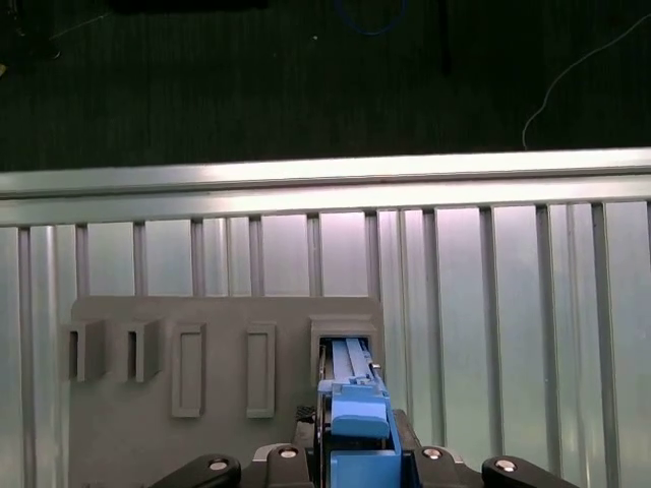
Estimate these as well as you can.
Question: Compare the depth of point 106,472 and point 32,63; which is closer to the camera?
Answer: point 106,472

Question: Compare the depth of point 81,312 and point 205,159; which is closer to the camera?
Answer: point 81,312

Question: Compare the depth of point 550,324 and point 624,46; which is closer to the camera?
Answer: point 550,324

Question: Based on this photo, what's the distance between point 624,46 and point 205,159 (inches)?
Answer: 46.8

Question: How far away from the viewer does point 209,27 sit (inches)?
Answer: 41.9

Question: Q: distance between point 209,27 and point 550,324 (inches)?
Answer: 44.0

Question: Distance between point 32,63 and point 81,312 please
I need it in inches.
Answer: 44.7

